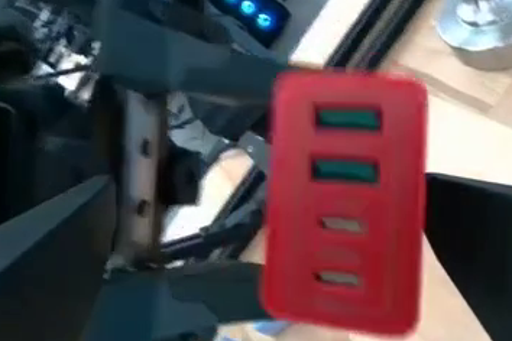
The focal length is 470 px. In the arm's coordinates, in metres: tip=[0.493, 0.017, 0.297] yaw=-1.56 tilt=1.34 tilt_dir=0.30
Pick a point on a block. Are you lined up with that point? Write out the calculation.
Block: pixel (347, 198)
Going straight down, the gripper lands: below the picture
Error right in the picture ≈ 0.020 m
Error up in the picture ≈ -0.013 m (measured parallel to the ground, though from here the point appears above the landing spot)
Picture right, in the arm's axes = (cos(yaw), sin(yaw)) = (cos(-1.56), sin(-1.56)) = (0.011, -1.000)
Picture up, in the arm's axes = (-sin(yaw), cos(yaw)) = (1.000, 0.011)
Move = error right × picture right + error up × picture up = 0.020 × (0.011, -1.000) + (-0.013) × (1.000, 0.011) = (-0.013, -0.020) m
Target = tip + move = (0.493, 0.017) + (-0.013, -0.020) = (0.480, -0.003) m
Length of the move = √((-0.013)² + (-0.020)²) = 0.024 m
Lined up (within 0.02 m)? 0.024 ≥ 0.02, so no
